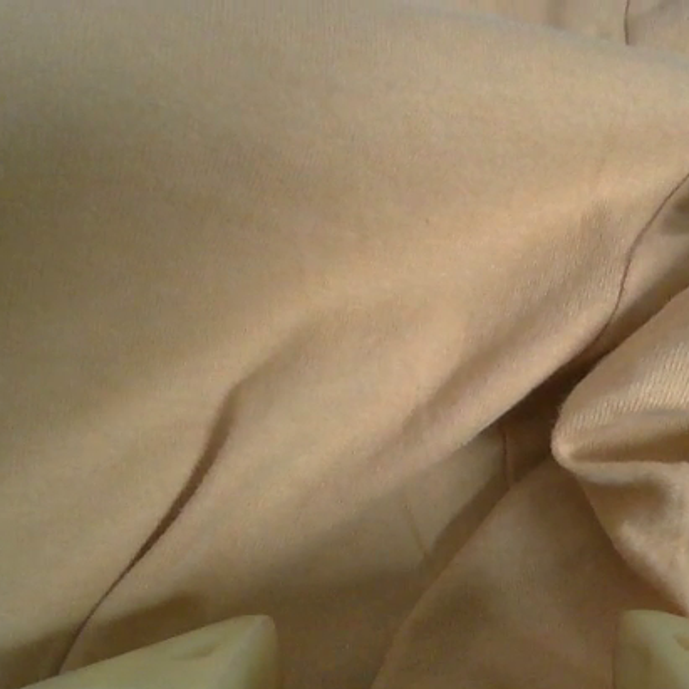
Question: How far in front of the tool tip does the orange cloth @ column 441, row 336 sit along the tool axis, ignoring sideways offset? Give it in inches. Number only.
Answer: 1.4

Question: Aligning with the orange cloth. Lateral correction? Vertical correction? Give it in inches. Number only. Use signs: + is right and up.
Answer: [+0.0, +1.3]

